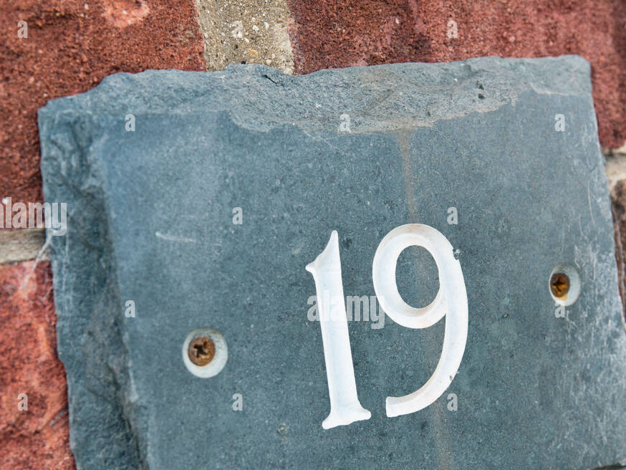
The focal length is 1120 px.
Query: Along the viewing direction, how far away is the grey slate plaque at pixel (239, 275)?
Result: 38.2 cm.
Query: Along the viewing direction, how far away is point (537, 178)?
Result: 43.4 cm.
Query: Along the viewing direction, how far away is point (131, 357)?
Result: 36.7 cm.
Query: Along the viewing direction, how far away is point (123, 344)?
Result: 36.8 cm.
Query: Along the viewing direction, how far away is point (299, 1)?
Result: 41.5 cm.
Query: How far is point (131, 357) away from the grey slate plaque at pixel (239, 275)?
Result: 4.6 cm.
